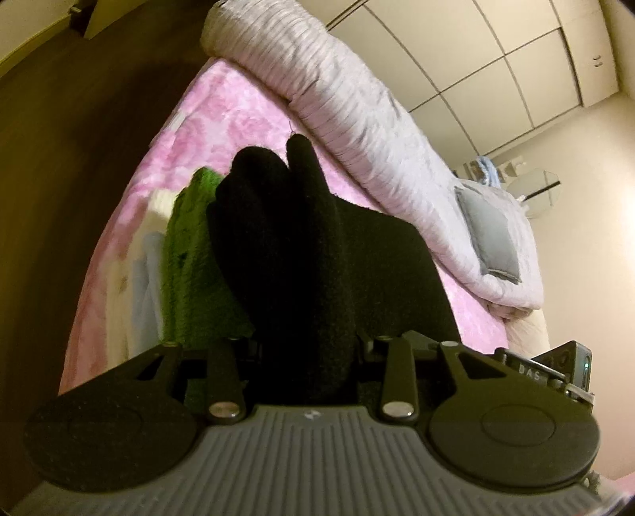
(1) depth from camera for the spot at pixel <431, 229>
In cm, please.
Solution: About 79.5cm
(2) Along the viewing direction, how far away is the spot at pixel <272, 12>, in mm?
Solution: About 444mm
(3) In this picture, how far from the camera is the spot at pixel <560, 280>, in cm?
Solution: About 155.5cm
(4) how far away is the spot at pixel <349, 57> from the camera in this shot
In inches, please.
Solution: About 31.1in
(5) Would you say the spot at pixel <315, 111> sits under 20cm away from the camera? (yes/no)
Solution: No
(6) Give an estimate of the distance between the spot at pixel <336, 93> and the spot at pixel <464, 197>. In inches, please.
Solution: About 38.5in
